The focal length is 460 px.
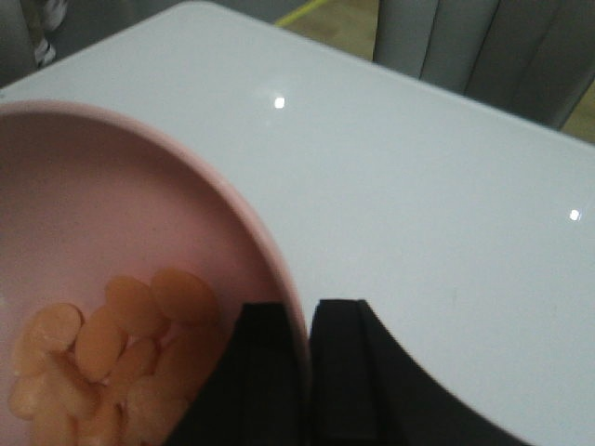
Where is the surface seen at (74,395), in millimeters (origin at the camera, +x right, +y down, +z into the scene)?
(-69, 58, 145)

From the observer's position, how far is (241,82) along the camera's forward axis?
0.663 metres

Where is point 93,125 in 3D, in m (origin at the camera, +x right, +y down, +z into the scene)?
(-0.052, -0.022, 0.119)

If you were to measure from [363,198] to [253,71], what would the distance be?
0.300 meters

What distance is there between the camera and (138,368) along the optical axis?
14.8 centimetres

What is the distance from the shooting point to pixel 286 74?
680 millimetres

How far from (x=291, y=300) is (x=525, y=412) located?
323 mm

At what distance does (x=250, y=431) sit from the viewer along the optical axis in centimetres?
7.0

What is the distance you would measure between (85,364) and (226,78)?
22.64 inches

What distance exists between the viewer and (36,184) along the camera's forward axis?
0.136 meters

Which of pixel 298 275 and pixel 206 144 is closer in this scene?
pixel 298 275

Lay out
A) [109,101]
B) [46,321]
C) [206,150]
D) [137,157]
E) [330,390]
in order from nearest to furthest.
[330,390] < [137,157] < [46,321] < [206,150] < [109,101]

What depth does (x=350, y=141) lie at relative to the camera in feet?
1.875

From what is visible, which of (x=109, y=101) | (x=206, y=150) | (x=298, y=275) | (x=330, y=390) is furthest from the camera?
(x=109, y=101)

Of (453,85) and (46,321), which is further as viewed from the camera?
(453,85)

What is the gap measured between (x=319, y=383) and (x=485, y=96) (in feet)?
3.610

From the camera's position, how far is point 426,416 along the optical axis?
7.0 cm

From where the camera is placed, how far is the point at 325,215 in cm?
48.2

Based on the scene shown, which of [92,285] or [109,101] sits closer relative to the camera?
[92,285]

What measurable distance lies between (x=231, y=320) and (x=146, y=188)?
4.9 cm

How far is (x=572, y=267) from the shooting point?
1.444 ft

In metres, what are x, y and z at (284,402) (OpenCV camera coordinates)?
(-0.002, 0.032, 0.077)

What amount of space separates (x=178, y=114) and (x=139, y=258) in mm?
485
